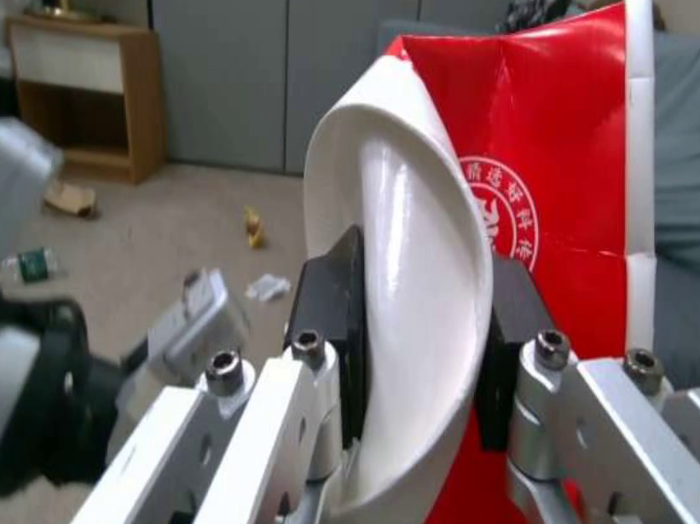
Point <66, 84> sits 1.58 metres from the camera.
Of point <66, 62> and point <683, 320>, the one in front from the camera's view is point <683, 320>.
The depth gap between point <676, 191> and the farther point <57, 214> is 0.62 metres.
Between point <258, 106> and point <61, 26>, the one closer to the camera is point <61, 26>.
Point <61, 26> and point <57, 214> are 0.53 metres apart.
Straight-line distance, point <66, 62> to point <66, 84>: 0.06 metres.
